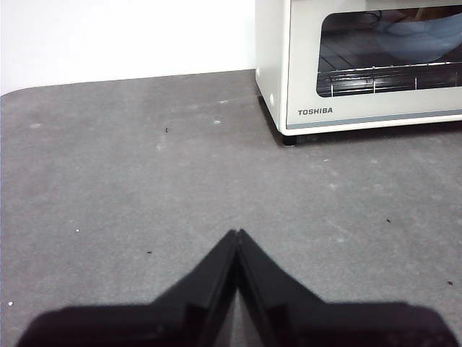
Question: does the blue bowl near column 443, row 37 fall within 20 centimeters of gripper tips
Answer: No

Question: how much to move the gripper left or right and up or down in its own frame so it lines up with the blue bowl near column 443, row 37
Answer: Right: 22.5 centimeters; up: 8.5 centimeters

